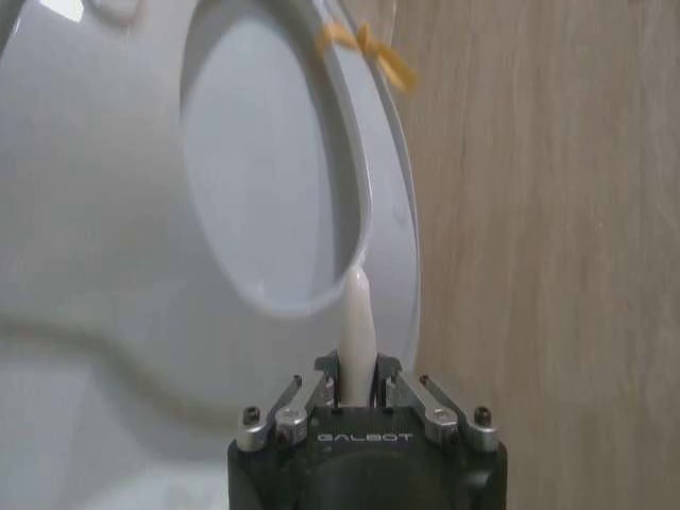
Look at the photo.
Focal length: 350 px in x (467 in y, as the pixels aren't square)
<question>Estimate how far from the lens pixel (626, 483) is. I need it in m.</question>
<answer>0.466 m</answer>
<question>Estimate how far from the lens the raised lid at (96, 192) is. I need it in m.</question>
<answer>0.205 m</answer>
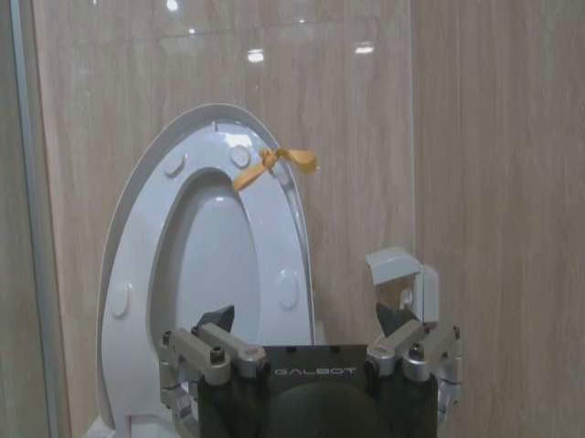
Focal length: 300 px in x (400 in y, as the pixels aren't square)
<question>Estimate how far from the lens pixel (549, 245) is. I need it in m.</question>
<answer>0.374 m</answer>
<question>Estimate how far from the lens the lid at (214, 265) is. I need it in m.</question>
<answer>0.586 m</answer>
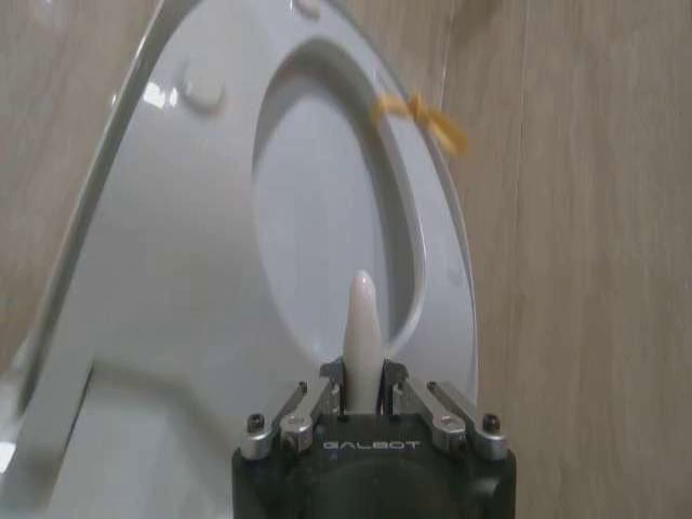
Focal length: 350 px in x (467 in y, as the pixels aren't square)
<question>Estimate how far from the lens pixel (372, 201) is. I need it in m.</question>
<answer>0.455 m</answer>
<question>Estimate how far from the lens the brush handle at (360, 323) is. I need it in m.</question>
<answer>0.187 m</answer>
